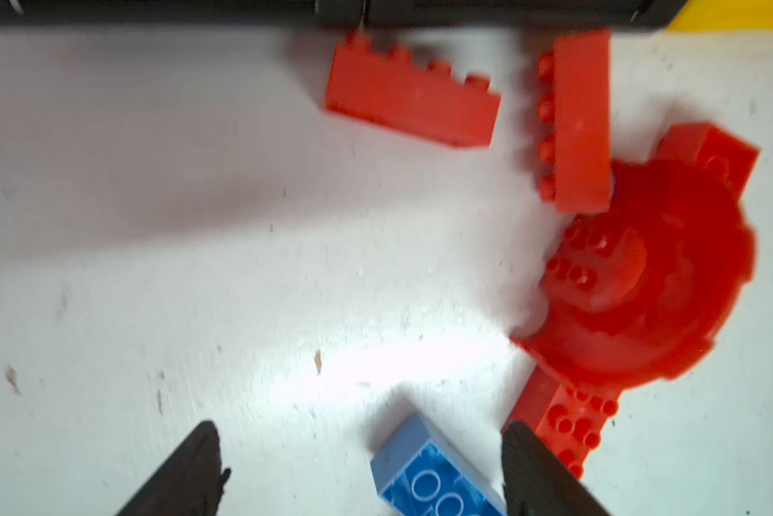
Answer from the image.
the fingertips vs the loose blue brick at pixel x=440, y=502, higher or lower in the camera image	higher
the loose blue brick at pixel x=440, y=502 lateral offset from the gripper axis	right: 36 millimetres
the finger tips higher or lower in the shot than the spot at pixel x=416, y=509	higher
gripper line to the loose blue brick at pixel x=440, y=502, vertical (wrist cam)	down: 100 millimetres
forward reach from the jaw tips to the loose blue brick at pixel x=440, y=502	46 millimetres
